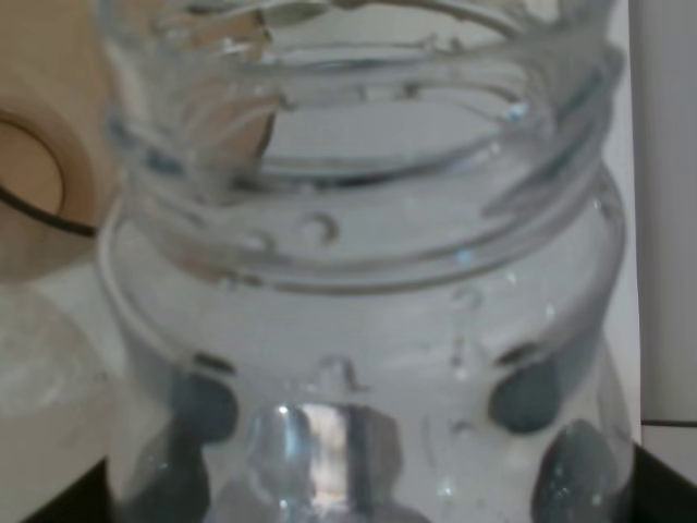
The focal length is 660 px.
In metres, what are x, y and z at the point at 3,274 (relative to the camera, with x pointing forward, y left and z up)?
(0.190, 0.098, -0.003)

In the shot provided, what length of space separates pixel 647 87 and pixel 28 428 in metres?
0.40

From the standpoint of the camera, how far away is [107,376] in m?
0.20

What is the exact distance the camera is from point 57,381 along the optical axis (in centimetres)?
19.8

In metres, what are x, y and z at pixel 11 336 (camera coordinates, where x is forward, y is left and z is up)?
(0.192, 0.097, -0.021)

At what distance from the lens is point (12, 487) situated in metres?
0.19

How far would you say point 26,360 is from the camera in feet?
0.64

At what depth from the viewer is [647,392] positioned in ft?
1.33

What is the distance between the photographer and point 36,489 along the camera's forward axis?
0.20 metres

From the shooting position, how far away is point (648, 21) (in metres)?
0.43

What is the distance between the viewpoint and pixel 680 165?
0.42 m

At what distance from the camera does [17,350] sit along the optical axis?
0.634ft

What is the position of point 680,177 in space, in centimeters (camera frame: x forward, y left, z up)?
(42.4, -20.8, 5.4)

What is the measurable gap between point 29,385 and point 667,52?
40.9cm
